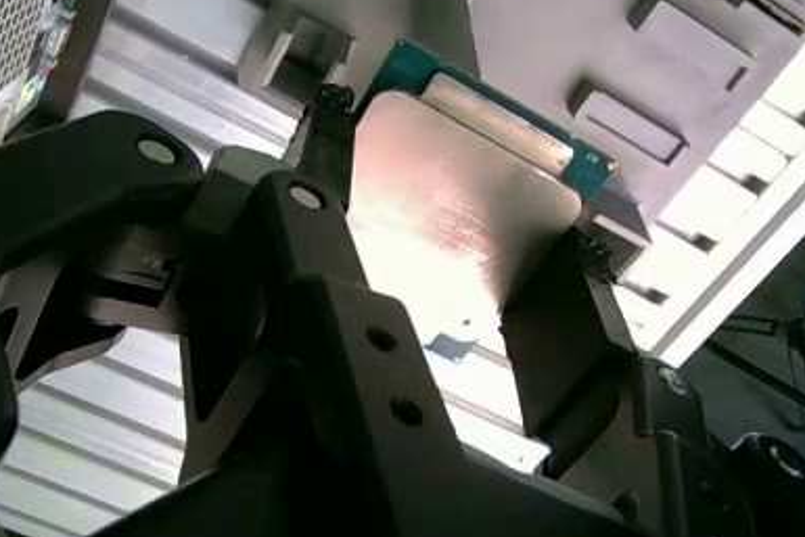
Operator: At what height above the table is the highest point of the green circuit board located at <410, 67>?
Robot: about 24.9cm
